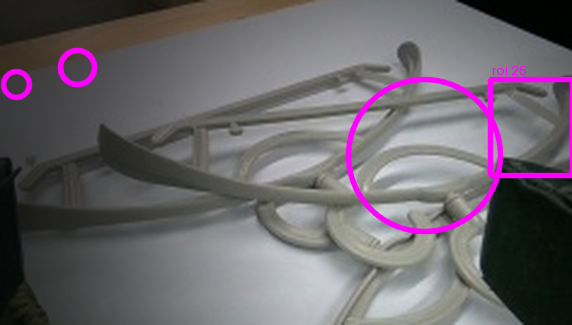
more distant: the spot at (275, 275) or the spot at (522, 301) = the spot at (275, 275)
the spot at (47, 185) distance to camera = 32 centimeters
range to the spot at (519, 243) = 9 centimeters
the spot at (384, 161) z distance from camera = 41 centimeters
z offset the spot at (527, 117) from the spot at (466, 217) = 14 centimeters
